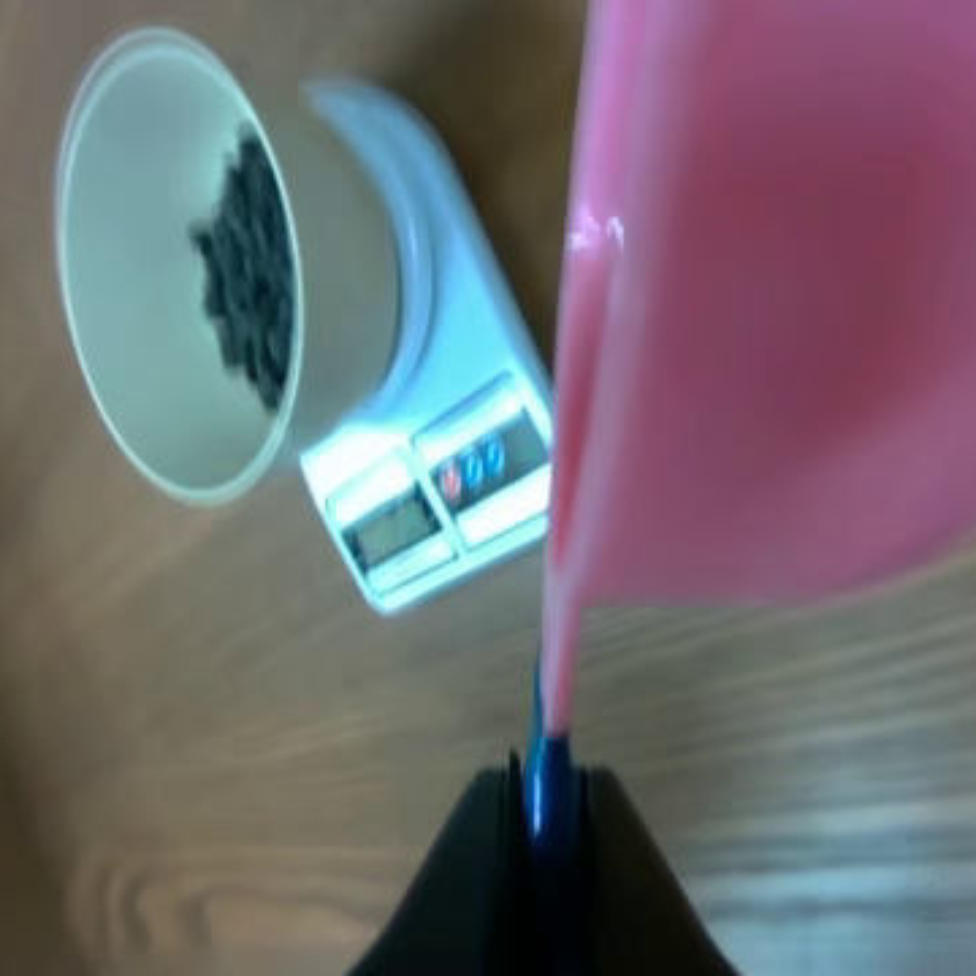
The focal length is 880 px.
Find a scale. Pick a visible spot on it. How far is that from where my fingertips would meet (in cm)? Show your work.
Where the fingertips would meet: at (547, 809), depth ~ 9.5 cm
Scale: at (429, 473), depth ~ 37.7 cm
Ahead = object depth - fingertip depth = 37.7 - 9.5 = 28.2 cm
Right of the fingertips ~ -5.1 cm
Down from the fingertips ~ -4.0 cm
Total distance = sqrt(ahead**2 + right**2 + down**2) = sqrt(28.2**2 + (-5.1)**2 + (-4.0)**2) = 28.9 cm
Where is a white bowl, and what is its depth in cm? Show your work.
Position in the image: (164, 109)
Edges: (98, 60), (318, 440)
Size in the image = sqrt((318 - 98)**2 + (440 - 60)**2) = 439 px
Actual size ~ 16.3 cm
Depth = focal length * actual size / size in the image = 880 * 16.3 / 439 = 32.7 cm
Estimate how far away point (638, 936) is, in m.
0.060
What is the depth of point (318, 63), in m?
0.398
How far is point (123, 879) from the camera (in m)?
0.763
